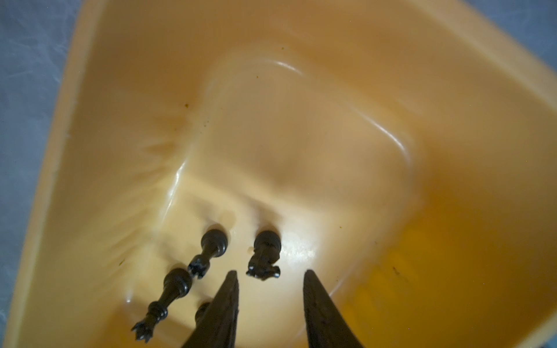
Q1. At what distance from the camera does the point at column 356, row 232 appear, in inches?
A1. Approx. 4.9 in.

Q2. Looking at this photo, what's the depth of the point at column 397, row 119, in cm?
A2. Approx. 10.1 cm.

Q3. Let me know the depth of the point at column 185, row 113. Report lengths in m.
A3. Approx. 0.106 m.

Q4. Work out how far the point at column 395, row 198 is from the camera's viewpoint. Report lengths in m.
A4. Approx. 0.117 m.

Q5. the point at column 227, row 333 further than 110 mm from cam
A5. No.

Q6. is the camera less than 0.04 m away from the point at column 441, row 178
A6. No.

